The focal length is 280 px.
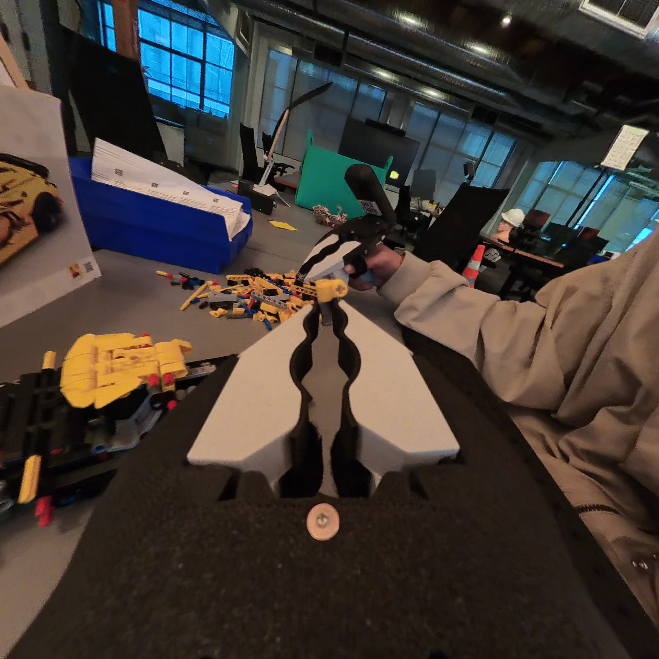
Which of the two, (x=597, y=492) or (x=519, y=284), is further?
(x=519, y=284)

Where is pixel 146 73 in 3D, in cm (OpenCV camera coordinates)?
(-331.2, -461.4, 499.2)

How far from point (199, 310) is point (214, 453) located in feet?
1.133

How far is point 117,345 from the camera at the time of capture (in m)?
0.189

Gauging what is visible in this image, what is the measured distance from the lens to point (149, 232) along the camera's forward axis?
1.402 feet

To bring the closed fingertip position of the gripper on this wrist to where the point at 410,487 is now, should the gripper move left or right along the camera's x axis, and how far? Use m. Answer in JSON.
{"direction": "right", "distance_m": 0.017}

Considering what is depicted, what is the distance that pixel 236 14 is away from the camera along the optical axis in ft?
16.156

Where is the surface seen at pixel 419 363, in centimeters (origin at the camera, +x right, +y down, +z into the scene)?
(3.0, 1.1, 9.2)

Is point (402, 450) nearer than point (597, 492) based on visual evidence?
Yes

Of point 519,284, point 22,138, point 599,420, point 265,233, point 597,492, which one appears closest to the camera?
point 22,138

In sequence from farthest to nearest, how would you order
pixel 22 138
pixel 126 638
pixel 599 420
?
pixel 599 420 → pixel 22 138 → pixel 126 638

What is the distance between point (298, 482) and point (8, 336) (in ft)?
0.964

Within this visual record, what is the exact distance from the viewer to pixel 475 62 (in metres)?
3.930

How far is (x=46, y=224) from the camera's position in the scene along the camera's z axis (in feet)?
0.964

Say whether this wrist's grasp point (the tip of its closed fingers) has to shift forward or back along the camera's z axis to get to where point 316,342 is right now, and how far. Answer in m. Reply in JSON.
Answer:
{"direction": "forward", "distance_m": 0.233}

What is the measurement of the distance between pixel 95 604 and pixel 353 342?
84 mm

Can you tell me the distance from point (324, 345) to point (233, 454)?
319mm

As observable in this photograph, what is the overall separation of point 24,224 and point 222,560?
38.6cm

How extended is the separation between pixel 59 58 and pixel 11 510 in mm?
703

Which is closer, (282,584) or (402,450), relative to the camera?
(282,584)

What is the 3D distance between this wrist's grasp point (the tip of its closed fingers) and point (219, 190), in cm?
56.0

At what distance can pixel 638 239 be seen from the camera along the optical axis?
16.403 ft

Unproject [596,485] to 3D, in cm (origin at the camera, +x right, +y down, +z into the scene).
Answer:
(31.8, 18.6, 33.0)

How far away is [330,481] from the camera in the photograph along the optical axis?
22.1 centimetres

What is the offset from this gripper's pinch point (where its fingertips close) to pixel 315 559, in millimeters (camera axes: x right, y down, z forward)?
(-2, 52, -108)

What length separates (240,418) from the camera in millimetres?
73

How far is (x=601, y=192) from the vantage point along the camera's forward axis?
4974 mm
